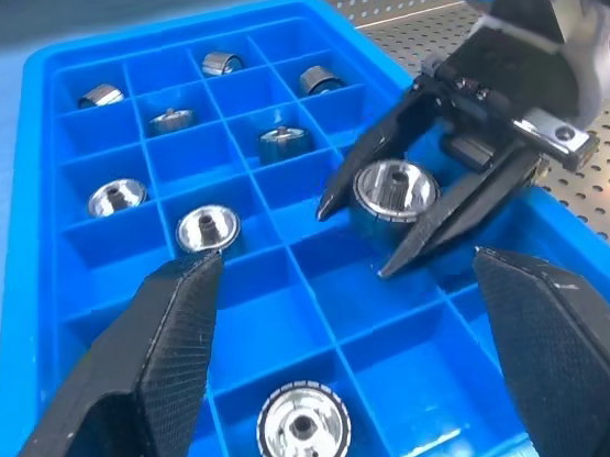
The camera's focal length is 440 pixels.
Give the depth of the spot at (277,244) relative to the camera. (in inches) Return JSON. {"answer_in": 8.2}
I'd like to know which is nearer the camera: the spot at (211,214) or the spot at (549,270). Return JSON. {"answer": "spot at (549,270)"}
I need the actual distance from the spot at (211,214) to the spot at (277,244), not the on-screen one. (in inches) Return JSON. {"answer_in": 2.0}
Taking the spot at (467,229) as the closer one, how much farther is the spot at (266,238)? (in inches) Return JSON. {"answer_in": 3.1}
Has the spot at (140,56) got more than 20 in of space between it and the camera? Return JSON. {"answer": false}
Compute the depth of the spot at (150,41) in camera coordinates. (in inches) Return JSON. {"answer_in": 13.1}
